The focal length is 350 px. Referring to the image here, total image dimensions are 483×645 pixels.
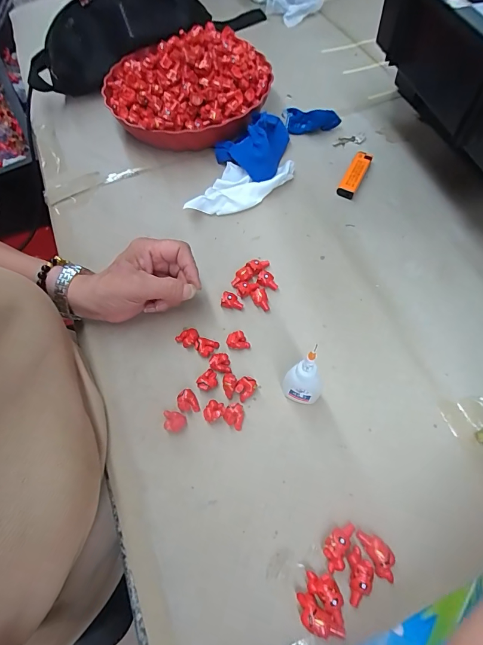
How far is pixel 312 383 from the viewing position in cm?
30.1

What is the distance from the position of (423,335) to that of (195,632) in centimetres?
33.6

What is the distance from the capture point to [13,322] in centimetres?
26.4

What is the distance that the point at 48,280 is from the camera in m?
0.358

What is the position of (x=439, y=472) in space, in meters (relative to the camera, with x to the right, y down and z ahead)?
(0.178, 0.135, 0.314)

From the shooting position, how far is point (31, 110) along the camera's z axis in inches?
21.49

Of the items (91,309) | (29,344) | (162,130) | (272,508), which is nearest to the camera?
(29,344)

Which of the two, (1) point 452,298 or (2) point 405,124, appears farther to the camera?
(2) point 405,124

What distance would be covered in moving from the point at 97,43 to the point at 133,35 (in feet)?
0.189

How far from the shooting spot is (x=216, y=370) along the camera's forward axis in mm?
351

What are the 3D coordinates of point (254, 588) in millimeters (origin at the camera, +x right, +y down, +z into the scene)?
(10, 212, 279)

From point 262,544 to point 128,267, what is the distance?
10.78 inches

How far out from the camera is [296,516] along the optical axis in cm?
29.8

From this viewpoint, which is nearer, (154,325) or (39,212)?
(154,325)

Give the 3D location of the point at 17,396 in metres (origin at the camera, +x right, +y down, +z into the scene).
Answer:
(-0.158, 0.053, 0.246)

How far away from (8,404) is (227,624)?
236mm

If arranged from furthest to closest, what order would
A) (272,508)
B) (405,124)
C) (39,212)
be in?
(39,212) > (405,124) > (272,508)

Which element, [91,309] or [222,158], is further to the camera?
[222,158]

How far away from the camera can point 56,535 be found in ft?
0.785

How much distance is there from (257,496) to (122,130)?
0.520 m

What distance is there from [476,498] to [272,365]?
0.691 ft

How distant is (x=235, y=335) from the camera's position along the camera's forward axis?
14.26 inches

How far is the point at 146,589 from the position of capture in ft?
0.951
